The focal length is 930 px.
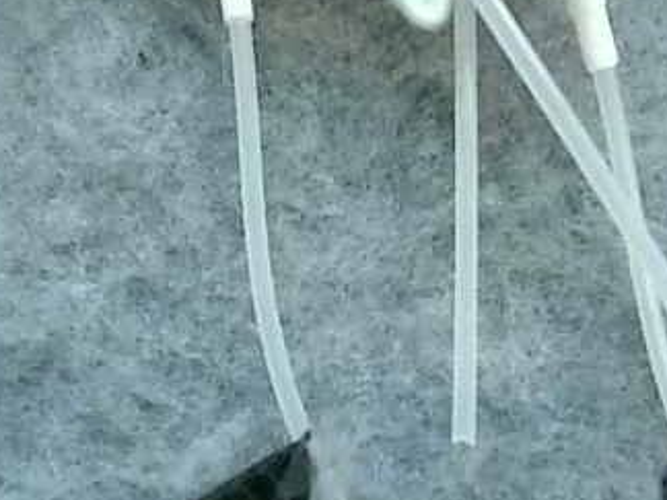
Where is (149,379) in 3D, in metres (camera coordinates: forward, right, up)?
(0.134, -0.027, -0.019)

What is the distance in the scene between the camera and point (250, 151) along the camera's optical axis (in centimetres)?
13.8

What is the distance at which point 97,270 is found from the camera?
5.37 inches

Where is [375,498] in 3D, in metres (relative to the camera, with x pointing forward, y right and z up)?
(0.130, 0.006, -0.035)

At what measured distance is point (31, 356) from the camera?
13.5cm

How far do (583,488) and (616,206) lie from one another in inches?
1.60

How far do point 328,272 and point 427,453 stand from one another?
0.03m

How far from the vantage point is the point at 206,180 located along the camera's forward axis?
0.451 feet

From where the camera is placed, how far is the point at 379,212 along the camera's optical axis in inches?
5.34

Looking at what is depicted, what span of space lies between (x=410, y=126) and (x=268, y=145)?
0.069ft

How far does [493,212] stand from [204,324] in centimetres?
4.5

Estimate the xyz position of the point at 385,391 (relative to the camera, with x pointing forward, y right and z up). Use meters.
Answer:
(0.132, 0.008, -0.020)

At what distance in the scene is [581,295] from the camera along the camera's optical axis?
13.3 centimetres

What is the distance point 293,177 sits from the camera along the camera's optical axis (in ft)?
0.45

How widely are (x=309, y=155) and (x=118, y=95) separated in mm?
29

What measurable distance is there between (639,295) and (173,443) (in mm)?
70

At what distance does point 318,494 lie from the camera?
13.0 cm

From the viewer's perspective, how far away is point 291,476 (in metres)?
0.12
